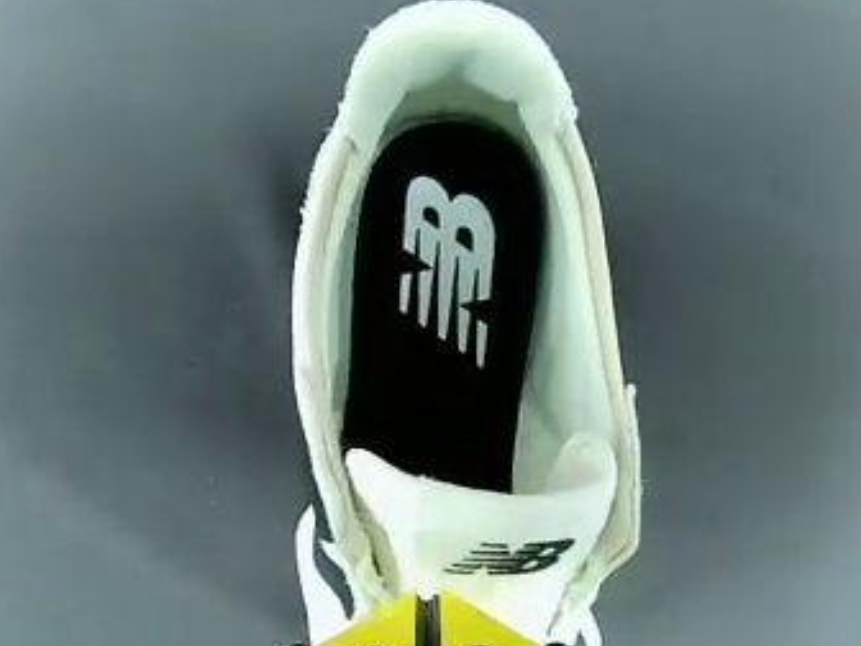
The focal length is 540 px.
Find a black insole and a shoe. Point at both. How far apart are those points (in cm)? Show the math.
Black insole: at (449, 234), depth ≈ 16.7 cm
Shoe: at (467, 406), depth ≈ 17.7 cm
Gap in the image plane ≈ 5.5 cm
Depth gap = 17.7 − 16.7 = 1.0 cm
Total distance = √(gap in the image plane² + depth gap²) = √(5.5² + 1.0²) = 5.6 cm
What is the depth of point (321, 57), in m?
0.197
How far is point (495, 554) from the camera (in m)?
0.111
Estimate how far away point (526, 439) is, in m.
0.174
